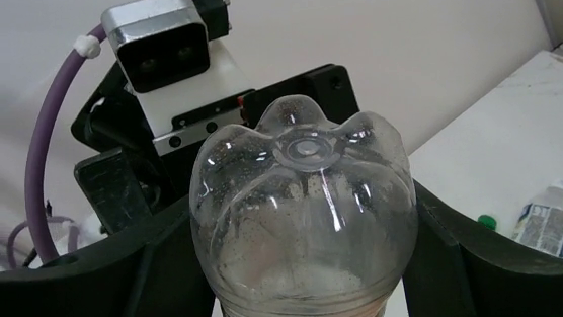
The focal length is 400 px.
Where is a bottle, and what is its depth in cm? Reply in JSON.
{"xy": [305, 222], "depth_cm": 8.9}
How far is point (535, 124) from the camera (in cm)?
73.6
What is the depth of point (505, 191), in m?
0.676
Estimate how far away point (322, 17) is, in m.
0.706
